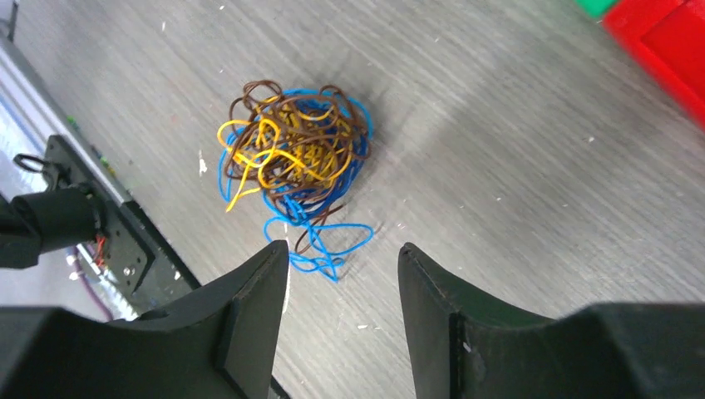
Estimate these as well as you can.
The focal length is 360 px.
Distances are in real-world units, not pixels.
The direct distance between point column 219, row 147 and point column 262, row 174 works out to 0.116 m.
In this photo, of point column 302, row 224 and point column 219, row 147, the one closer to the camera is point column 302, row 224.
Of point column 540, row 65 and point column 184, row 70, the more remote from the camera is point column 184, row 70.
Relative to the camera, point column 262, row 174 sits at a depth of 0.204 m.
